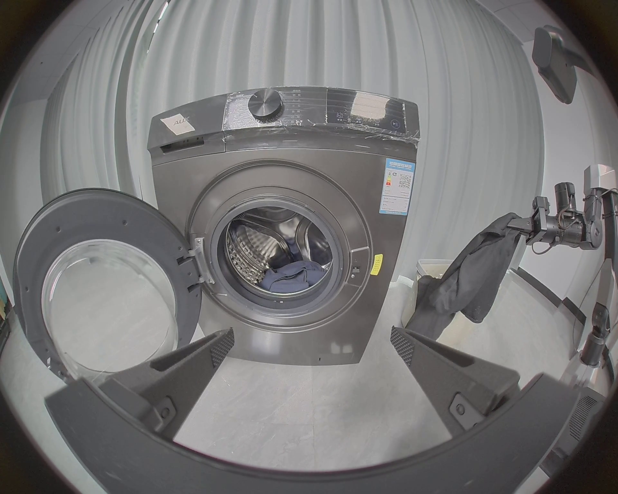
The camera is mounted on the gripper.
Prompt: Which is nearer in depth, the spot at pixel x=236, y=170 or the spot at pixel x=438, y=138?
Response: The spot at pixel x=236, y=170 is nearer.

Prompt: So how far away from us is the spot at pixel x=265, y=365 in this picture?
Response: Roughly 57 cm.

Prompt: Find the distance between the spot at pixel x=296, y=359 and the camera.
Response: I'd estimate 55 cm.

Prompt: Estimate depth: the spot at pixel x=370, y=194.
Response: Its depth is about 31 cm.

Prompt: Which is closer to where the photo was taken from, the spot at pixel x=391, y=247 or the spot at pixel x=274, y=108?
Response: Looks like the spot at pixel x=274, y=108.

